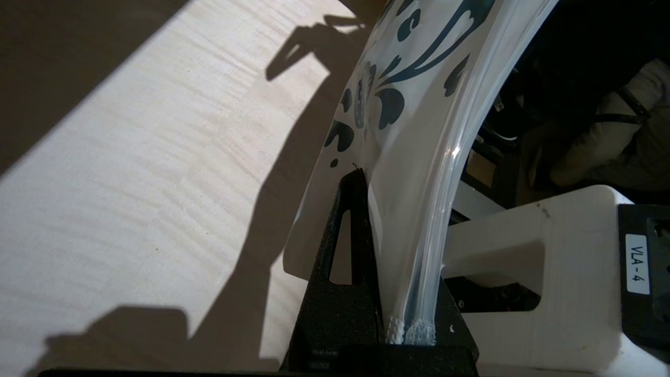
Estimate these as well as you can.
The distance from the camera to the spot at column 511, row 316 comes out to 26.1 centimetres.
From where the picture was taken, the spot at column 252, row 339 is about 22.7 centimetres away.
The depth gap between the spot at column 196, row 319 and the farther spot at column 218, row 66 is 6.1 centimetres.
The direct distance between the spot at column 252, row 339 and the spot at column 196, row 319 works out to 3.9 centimetres.
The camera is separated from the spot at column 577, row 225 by 25.3 centimetres.
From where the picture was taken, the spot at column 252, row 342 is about 22.6 centimetres away.
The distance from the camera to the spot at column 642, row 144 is 125.8 centimetres.
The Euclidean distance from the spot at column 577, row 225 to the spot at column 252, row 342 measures 25.0 centimetres.
